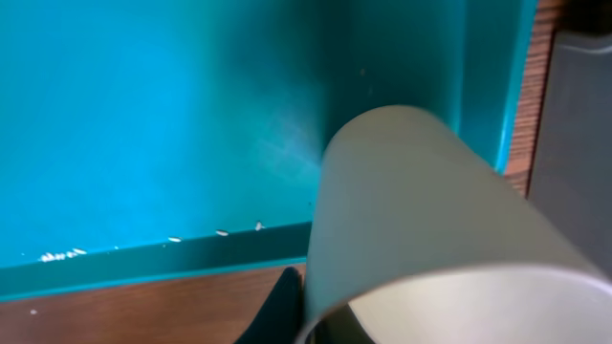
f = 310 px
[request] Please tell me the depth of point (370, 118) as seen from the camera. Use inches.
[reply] about 4.7 inches
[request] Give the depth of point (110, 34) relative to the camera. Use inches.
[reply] about 4.4 inches
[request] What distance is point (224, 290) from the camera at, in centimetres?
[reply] about 21.8 centimetres
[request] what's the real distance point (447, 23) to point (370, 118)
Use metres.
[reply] about 0.040 metres
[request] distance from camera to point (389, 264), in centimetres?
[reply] about 6.1 centimetres
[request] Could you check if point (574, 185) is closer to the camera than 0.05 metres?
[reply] no
